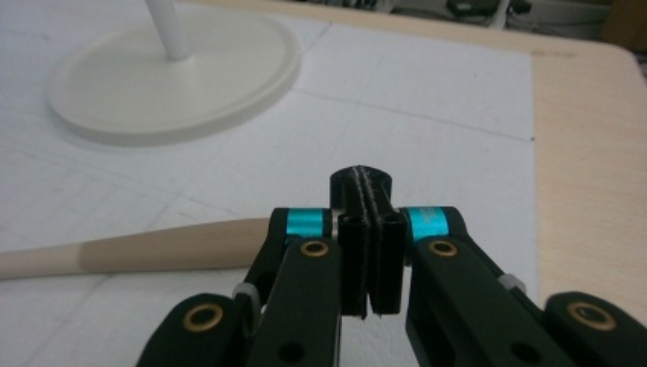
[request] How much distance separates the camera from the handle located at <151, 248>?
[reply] 158 mm.
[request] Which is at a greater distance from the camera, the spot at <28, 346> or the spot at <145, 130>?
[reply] The spot at <145, 130>.
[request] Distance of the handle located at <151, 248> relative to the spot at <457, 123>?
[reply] 208 mm.
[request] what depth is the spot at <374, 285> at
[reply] 80 mm.
